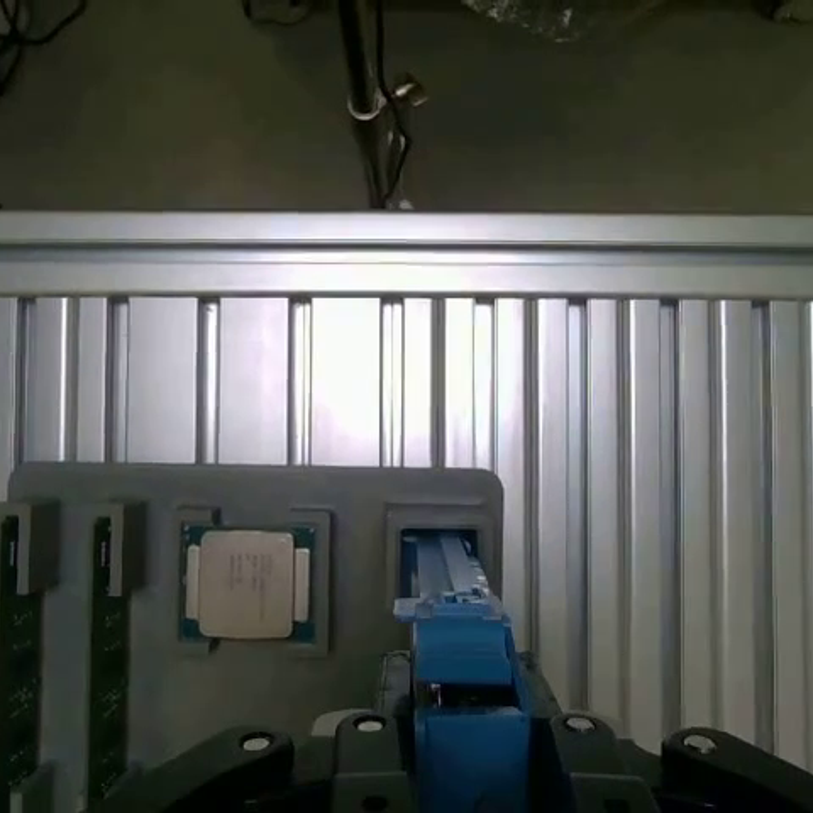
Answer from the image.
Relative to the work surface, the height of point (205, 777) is 20 cm.
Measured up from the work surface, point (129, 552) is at 2 cm.
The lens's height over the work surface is 28 cm.
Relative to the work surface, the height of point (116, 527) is 3 cm.
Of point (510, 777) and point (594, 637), point (510, 777) is higher.
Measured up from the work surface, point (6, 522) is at 3 cm.
